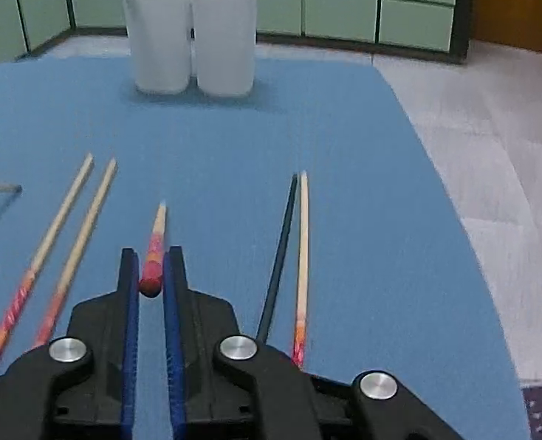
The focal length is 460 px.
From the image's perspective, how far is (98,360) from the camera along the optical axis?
80 mm

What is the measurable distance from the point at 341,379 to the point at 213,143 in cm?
26.1

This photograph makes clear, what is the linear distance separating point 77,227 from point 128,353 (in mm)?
267

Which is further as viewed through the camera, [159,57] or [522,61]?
[522,61]

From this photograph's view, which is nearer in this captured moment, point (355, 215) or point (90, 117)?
point (355, 215)

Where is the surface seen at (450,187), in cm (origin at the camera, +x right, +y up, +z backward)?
(54.1, 7.6, -127.8)

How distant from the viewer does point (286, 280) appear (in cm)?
30.1

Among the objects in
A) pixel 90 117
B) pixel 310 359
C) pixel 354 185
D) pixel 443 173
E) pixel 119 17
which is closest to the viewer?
pixel 310 359

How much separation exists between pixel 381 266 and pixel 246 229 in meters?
0.103

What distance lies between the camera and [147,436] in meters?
0.208

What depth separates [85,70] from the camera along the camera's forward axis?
22.04 inches

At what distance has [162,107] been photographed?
0.479 meters

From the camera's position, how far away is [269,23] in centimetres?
208.5

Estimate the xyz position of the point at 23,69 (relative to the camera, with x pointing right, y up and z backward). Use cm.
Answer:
(-35.6, 21.7, -56.3)

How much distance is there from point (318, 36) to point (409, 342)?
2.063 metres

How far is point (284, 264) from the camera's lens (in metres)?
0.311

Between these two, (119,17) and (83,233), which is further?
(119,17)

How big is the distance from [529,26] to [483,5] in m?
0.351

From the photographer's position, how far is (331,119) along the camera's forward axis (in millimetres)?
477

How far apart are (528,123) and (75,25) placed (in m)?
2.386

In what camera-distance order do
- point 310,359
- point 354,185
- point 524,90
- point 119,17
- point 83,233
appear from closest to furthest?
point 310,359, point 83,233, point 354,185, point 524,90, point 119,17

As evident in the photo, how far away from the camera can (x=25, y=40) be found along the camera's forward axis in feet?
6.107

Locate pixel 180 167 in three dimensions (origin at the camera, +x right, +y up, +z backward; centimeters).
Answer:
(-7.9, 4.6, -39.2)
